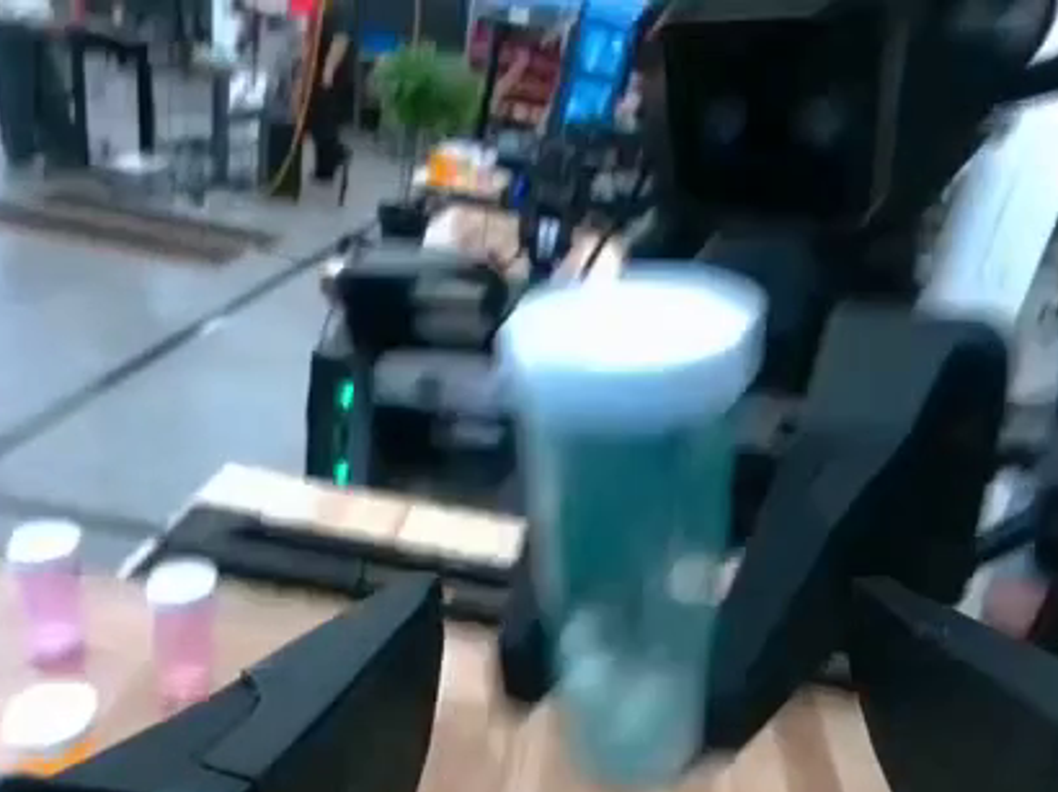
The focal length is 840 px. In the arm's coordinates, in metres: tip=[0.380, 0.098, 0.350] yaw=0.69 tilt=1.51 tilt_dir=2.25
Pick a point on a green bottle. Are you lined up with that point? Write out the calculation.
Green bottle: at (633, 517)
Going straight down, the gripper lands at: (662, 616)
Error right in the picture ≈ -0.008 m
Error up in the picture ≈ -0.008 m, ignoring height (the point only appears above the landing spot because of the viewpoint)
Picture right, in the arm's axes = (cos(yaw), sin(yaw)) = (cos(0.69), sin(0.69)) = (0.771, 0.637)
Picture up, in the arm's axes = (-sin(yaw), cos(yaw)) = (-0.637, 0.771)
Move = error right × picture right + error up × picture up = -0.008 × (0.771, 0.637) + (-0.008) × (-0.637, 0.771) = (-0.001, -0.011) m
Target = tip + move = (0.380, 0.098) + (-0.001, -0.011) = (0.379, 0.087) m
Length of the move = √((-0.001)² + (-0.011)²) = 0.011 m
Lined up (within 0.02 m)? 0.011 < 0.02, so yes
